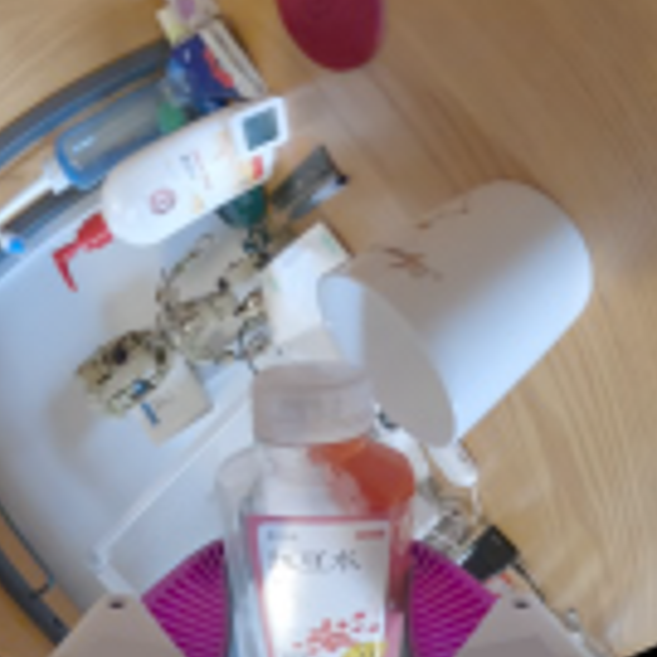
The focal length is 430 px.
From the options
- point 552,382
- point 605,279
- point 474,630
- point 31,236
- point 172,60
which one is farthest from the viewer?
point 31,236

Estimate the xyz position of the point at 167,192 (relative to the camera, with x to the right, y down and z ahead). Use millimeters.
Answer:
(-116, -103, 288)

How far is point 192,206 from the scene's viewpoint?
31.0cm

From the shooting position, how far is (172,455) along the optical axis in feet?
1.606

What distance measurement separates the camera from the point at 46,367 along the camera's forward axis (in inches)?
17.86

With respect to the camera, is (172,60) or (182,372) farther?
(182,372)

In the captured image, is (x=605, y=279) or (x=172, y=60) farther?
(x=172, y=60)

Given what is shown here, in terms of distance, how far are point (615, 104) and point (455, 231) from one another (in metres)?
0.076

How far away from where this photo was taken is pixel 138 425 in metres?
0.482

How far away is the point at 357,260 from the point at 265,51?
200mm

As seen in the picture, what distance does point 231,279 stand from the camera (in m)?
0.394

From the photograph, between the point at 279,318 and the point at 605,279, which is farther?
the point at 279,318

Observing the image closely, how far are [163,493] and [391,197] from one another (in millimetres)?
446

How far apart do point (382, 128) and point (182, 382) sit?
0.350 meters

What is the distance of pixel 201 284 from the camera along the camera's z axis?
39.7cm

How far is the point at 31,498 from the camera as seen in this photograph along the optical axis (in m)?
0.429

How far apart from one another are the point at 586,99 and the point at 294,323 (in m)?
0.262

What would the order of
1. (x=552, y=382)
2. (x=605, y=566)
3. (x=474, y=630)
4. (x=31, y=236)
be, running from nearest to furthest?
(x=474, y=630) < (x=552, y=382) < (x=605, y=566) < (x=31, y=236)

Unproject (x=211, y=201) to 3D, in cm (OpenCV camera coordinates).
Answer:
(-9.1, -10.2, 32.1)

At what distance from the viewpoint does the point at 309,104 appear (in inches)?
9.71

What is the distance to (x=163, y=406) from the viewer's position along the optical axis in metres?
0.444

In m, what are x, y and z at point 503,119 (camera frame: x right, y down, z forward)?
(0.069, -0.084, 0.143)

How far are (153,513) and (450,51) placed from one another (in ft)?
1.817
